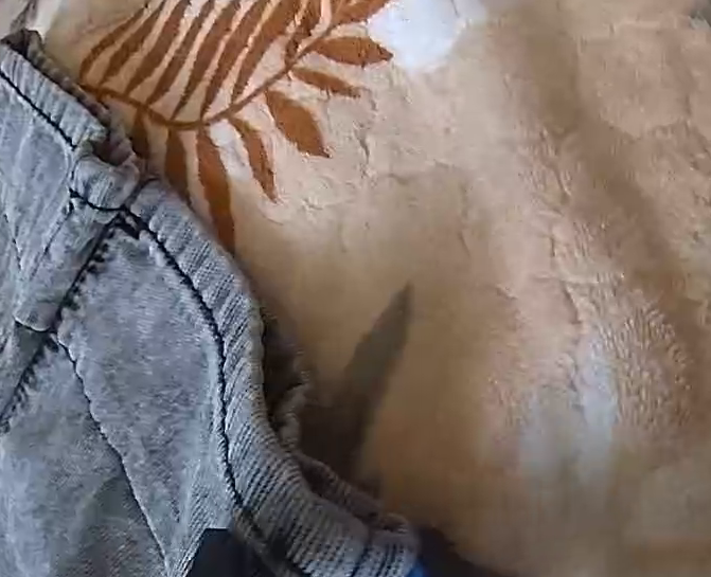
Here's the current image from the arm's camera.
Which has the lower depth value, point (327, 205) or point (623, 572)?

Point (623, 572).

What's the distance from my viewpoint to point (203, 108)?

20.7 centimeters.

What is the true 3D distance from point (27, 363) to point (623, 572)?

18.9 centimeters.

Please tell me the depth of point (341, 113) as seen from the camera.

16.9 centimeters.

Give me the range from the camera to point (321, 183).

16.5 centimeters.

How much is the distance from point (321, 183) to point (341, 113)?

2.1 centimeters.

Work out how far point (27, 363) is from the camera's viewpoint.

19.9 centimeters.

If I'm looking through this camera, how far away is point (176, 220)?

17.4 centimeters.

